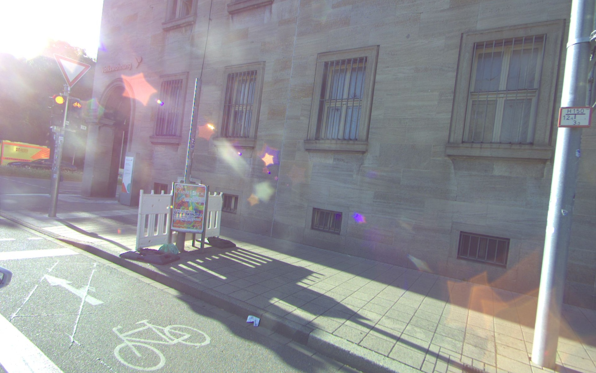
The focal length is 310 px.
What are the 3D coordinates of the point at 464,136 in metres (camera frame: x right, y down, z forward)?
(3.38, -1.14, 6.26)

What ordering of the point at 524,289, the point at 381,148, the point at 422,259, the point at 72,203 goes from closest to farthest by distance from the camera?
the point at 524,289, the point at 422,259, the point at 381,148, the point at 72,203

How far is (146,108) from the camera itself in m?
11.7

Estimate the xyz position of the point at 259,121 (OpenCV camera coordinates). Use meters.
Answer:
(-1.17, -2.05, 8.87)

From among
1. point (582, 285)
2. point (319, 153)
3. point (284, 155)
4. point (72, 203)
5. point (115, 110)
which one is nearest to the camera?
point (582, 285)

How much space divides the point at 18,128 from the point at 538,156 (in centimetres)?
5183

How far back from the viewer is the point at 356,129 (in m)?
7.28

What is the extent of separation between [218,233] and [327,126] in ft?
12.5

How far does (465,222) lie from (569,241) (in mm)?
3018

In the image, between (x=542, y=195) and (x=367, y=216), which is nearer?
(x=542, y=195)

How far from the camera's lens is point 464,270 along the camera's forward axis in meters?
5.95

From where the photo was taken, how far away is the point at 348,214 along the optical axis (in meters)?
7.28

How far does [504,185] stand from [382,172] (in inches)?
91.1

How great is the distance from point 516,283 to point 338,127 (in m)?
4.93

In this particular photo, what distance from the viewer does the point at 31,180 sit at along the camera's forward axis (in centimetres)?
1935

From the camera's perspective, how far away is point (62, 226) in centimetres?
738

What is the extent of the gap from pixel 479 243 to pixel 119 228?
8176 millimetres

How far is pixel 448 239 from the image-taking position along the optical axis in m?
6.15

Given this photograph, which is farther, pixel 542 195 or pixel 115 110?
pixel 115 110

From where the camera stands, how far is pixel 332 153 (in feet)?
24.8

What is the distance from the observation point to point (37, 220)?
793 cm

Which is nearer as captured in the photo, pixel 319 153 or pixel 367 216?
pixel 367 216

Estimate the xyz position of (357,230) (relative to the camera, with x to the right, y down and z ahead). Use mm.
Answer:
(1357, 799, 7140)
